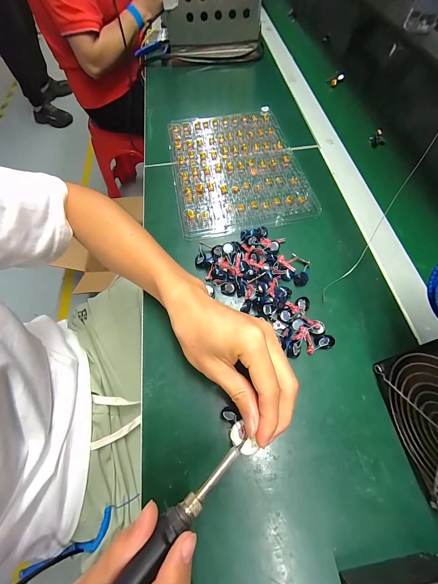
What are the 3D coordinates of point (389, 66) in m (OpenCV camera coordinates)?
(0.480, -0.637, 0.683)

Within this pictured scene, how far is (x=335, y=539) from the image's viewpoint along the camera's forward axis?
213 millimetres

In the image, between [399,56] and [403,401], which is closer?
[403,401]

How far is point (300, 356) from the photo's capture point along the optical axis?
27.2 centimetres

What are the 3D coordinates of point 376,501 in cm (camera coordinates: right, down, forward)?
(13.2, 17.5, 22.2)

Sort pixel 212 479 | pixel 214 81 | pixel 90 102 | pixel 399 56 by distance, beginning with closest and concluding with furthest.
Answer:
pixel 212 479, pixel 214 81, pixel 399 56, pixel 90 102

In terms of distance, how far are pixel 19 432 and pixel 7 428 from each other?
2.2 cm

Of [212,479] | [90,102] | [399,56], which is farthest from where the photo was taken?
[90,102]

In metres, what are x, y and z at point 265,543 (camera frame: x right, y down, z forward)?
(0.037, 0.199, 0.211)

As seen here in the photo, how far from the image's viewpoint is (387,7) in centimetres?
105.3

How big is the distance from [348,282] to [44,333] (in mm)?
474

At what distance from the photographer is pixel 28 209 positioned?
10.36 inches

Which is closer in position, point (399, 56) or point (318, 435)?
point (318, 435)

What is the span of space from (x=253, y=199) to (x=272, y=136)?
152mm

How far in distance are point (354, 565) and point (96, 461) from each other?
355 mm

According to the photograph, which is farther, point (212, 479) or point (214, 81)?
point (214, 81)

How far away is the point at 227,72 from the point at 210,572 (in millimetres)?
805

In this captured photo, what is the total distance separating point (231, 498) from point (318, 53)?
119.3cm

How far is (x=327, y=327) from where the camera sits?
0.288 m

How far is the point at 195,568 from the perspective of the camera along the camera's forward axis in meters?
0.204

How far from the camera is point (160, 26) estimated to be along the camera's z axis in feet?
2.012

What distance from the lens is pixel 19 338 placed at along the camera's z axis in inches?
12.33

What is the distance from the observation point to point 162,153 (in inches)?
16.74
